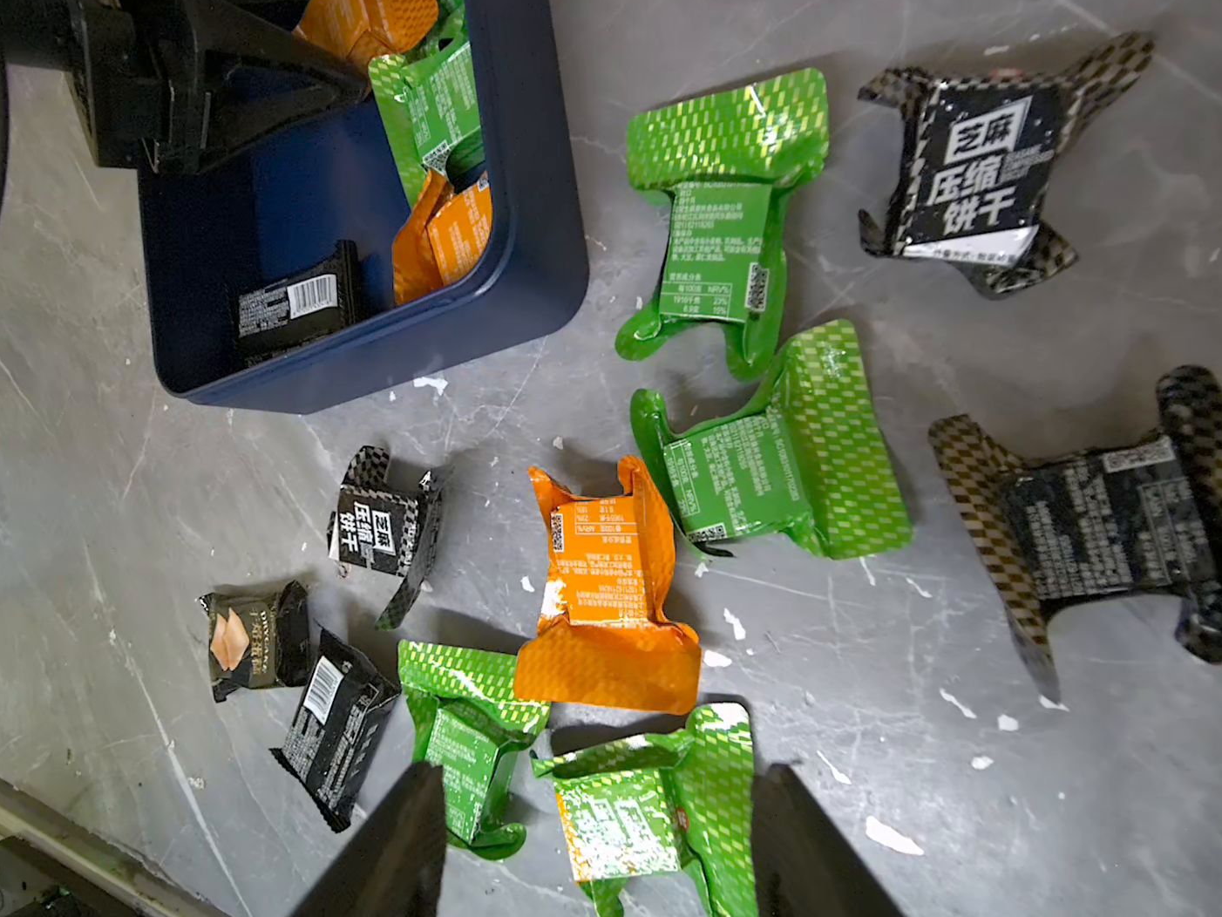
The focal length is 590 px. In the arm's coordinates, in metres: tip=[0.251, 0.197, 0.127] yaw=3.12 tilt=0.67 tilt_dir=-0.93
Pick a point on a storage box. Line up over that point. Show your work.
Storage box: at (540, 206)
Going straight down, the gripper lands at: (741, 631)
Gap right in the picture ≈ -0.059 m
Gap up in the picture ≈ 0.137 m
Picture right, in the arm's axes = (cos(yaw), sin(yaw)) = (cos(3.12), sin(3.12)) = (-1.000, 0.022)
Picture up, in the arm's axes = (-sin(yaw), cos(yaw)) = (-0.022, -1.000)
Move = gap right * picture right + gap up * picture up = -0.059 * (-1.000, 0.022) + 0.137 * (-0.022, -1.000) = (0.056, -0.138) m
Goal = tip + move = (0.251, 0.197) + (0.056, -0.138) = (0.307, 0.059) m
Length of the move = sqrt(0.056^2 + (-0.138)^2) = 0.149 m
Already lined up (within 0.02 m)? 0.149 >= 0.02, so no
